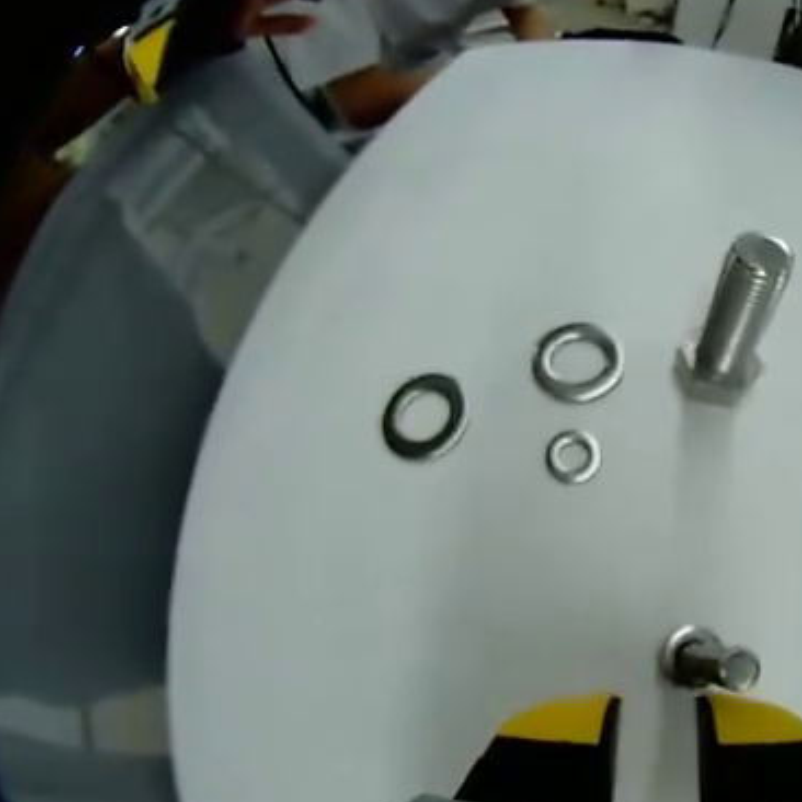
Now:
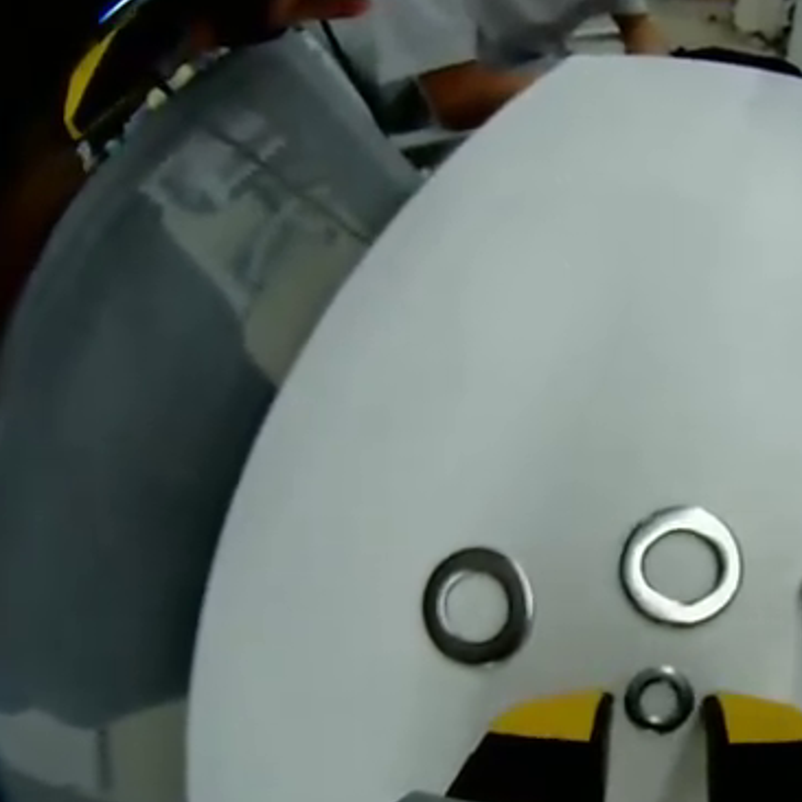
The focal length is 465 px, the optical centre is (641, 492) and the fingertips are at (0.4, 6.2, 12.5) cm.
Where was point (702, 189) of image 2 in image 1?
[585, 137]
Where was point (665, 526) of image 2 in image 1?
[565, 337]
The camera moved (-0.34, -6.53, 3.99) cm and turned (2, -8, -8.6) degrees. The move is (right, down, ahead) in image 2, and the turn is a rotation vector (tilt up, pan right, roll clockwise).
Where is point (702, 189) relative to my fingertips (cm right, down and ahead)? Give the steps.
Same point in image 1: (585, 137)
Lens distortion: too large to triangulate
Depth ≈ 19.2 cm
Right of the camera ≈ 3.0 cm
Down from the camera ≈ -14.9 cm
Offset = (right, down, depth) - fingertips = (3.0, -14.9, 19.2) - (0.4, 6.2, 12.5) = (2.6, -21.1, 6.7) cm
Would the fingertips close on that exact spot? no
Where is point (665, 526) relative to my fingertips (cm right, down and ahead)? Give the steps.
Same point in image 1: (565, 337)
Lens distortion: small
Corrected for the turn = (565, 337) rotated by (-2, 8, 8.6) degrees = (653, 352)
Disparity in y = 352 - 526 = -174 px
Pixels from centre = 352 - 492 = -140 px
Depth = (focal length × move down - pixels from centre × move ahead) / disparity = (465 × (-6.53) - (-140) × 3.99) / (-174) = (-3036.45 - (-558.6)) / (-174) = -2477.85 / (-174) = 14.2 cm
Right of the camera = (x - centre x) × depth / focal length = (665 - 641) × 14.2 / 465 = 0.7 cm
Down from the camera = (y - centre y) × depth / focal length = (526 - 492) × 14.2 / 465 = 1.0 cm
Offset = (right, down, depth) - fingertips = (0.7, 1.0, 14.2) - (0.4, 6.2, 12.5) = (0.3, -5.2, 1.7) cm
Would the fingertips close on that exact spot? no
